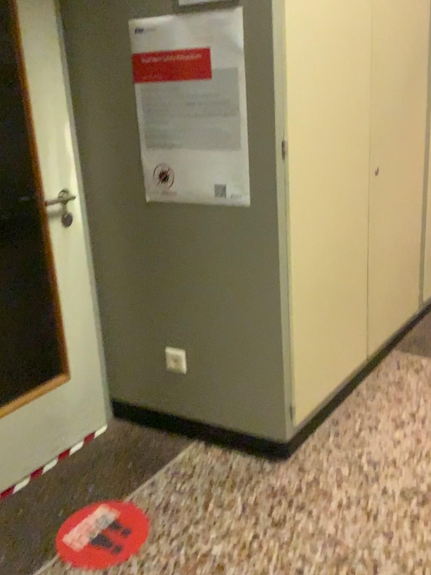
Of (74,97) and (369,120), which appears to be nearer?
(74,97)

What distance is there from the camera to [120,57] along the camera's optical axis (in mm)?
2045

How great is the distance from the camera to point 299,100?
6.29 ft

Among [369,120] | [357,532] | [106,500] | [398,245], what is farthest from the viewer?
[398,245]

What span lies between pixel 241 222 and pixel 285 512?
96 centimetres

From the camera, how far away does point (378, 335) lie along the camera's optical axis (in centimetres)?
281

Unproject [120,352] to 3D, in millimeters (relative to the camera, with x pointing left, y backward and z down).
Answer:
(382, -2487, 262)

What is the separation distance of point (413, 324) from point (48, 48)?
2341 mm

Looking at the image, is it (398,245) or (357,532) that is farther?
(398,245)

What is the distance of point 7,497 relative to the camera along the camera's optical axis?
7.25 feet

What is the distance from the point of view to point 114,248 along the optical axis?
2.33 m

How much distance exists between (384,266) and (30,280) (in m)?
1.76

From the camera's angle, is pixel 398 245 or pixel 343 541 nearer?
pixel 343 541

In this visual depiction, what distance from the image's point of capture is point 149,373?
244 cm

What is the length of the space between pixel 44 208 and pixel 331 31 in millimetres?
1162

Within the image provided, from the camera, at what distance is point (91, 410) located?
2539 millimetres

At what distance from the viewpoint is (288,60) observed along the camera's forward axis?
181cm

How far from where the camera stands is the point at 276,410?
219cm

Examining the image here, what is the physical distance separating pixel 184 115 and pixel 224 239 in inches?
16.9

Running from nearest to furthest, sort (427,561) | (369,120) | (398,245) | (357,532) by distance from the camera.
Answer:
1. (427,561)
2. (357,532)
3. (369,120)
4. (398,245)

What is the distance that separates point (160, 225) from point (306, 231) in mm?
512

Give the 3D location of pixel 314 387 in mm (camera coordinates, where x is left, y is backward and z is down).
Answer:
(-375, -2341, 378)

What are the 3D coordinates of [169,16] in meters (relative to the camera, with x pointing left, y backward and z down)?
(0.14, -1.90, -0.85)
